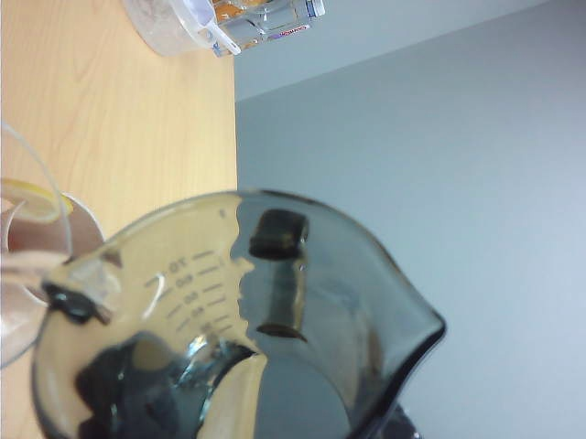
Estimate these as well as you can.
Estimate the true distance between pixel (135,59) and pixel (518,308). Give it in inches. My estimate is 54.0 inches.
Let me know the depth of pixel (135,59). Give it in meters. The camera is 0.552 meters from pixel (135,59).
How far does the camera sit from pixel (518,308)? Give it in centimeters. Maybe 139.9 centimeters.
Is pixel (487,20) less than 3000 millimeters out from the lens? yes
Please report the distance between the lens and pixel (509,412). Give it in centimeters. Roughly 127.4 centimeters.
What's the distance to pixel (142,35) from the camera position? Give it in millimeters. Roughly 579 millimeters from the viewpoint.
